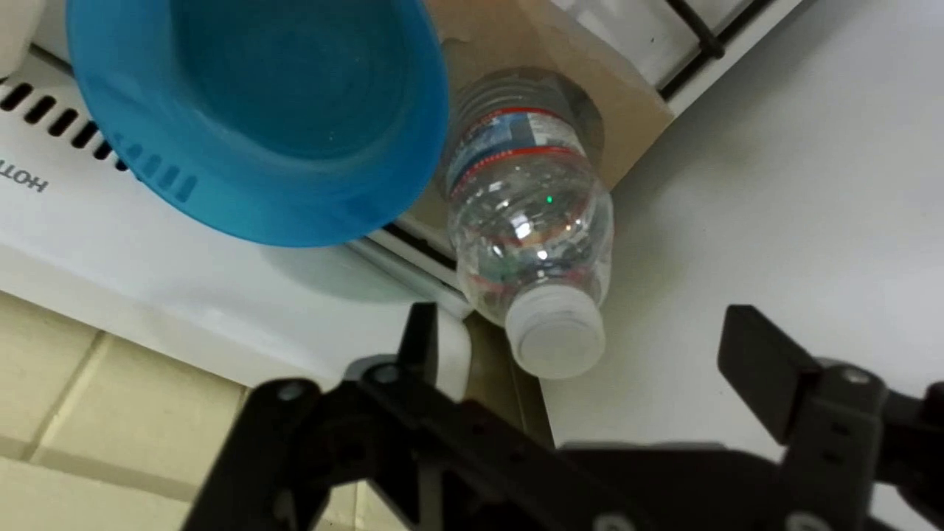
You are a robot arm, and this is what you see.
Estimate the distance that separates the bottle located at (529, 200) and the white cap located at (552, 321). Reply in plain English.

My estimate is 0.045 m.

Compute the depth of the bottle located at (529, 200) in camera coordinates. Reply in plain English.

Somewhere near 0.194 m.

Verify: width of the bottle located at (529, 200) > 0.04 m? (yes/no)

Yes.

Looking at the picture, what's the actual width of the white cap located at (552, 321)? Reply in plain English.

That'd be about 0.031 m.

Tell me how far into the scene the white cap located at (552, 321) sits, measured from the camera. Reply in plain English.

Approximately 0.178 m.

